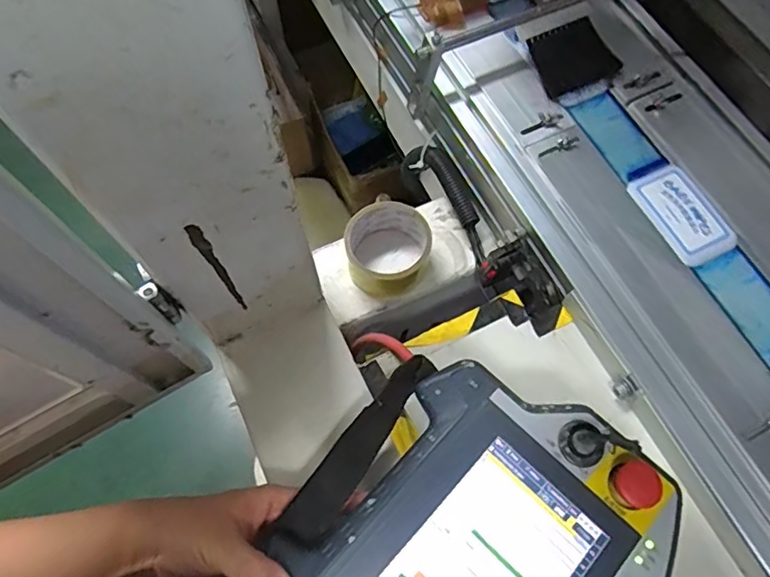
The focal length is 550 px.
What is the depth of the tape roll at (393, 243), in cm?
57.4
